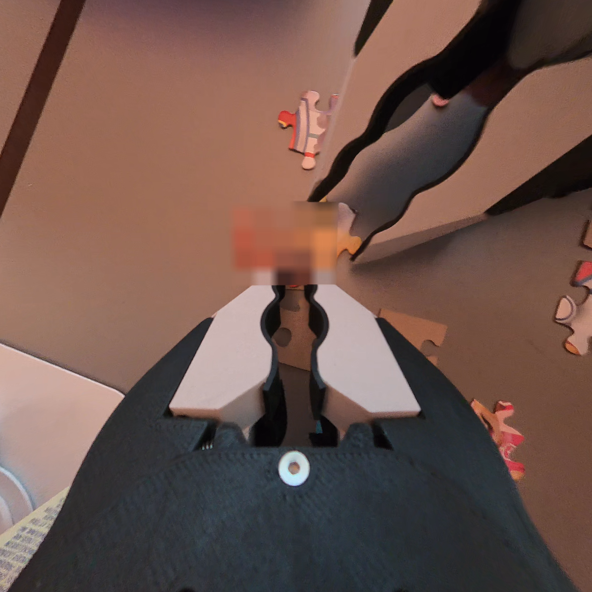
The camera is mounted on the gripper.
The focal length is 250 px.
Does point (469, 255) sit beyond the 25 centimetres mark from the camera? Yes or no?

No.

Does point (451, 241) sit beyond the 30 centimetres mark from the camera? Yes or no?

No.

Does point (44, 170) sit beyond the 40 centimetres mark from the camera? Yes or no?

No.

